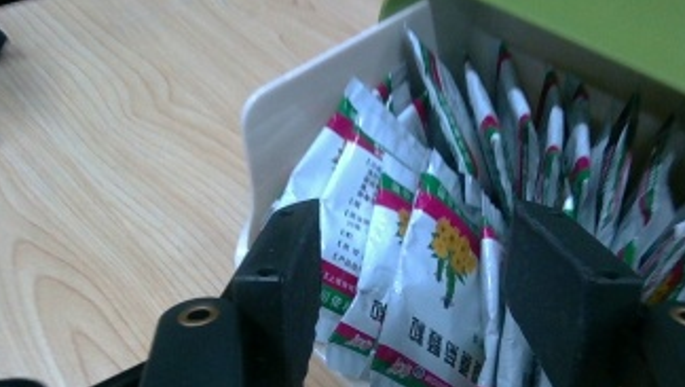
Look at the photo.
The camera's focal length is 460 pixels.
1. Quick one: depth of the surface at (x=423, y=100)?
Around 189 millimeters.
2. Distance from camera: which is greater, the spot at (x=652, y=28) or the surface at (x=106, y=102)?
The surface at (x=106, y=102).
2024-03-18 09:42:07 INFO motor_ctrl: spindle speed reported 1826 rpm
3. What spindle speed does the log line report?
The log line reports a spindle speed of 1826 rpm.
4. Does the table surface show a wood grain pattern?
Yes, it does.
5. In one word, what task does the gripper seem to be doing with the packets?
Picking
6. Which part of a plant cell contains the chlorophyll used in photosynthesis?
Chlorophyll is found in the chloroplasts of a plant cell.
7. If I'm looking through this camera, how far away is the surface at (x=180, y=153)?
Around 286 millimeters.
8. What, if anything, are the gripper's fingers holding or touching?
Nothing clearly held; packets are between the fingers
